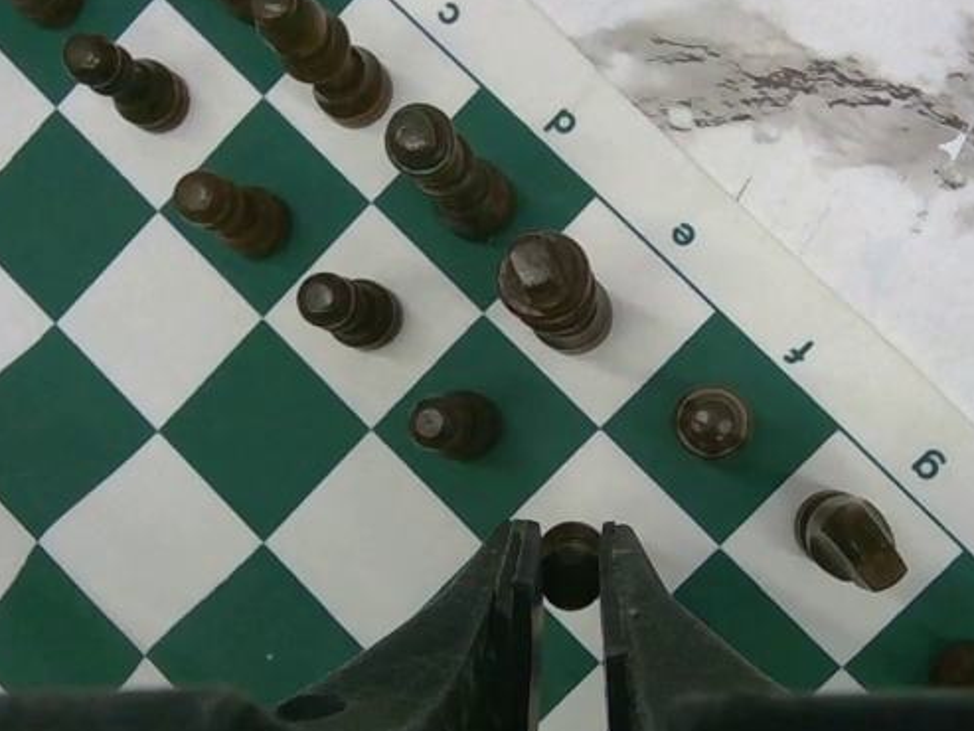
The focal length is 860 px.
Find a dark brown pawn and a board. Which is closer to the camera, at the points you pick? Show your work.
Dark brown pawn: pixel (232, 210), depth ≈ 18.0 cm
Board: pixel (105, 488), depth ≈ 20.2 cm
Compare the depths: 18.0 < 20.2
Answer: dark brown pawn
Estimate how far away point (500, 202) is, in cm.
18.6
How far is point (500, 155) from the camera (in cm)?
19.4
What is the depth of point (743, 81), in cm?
19.1
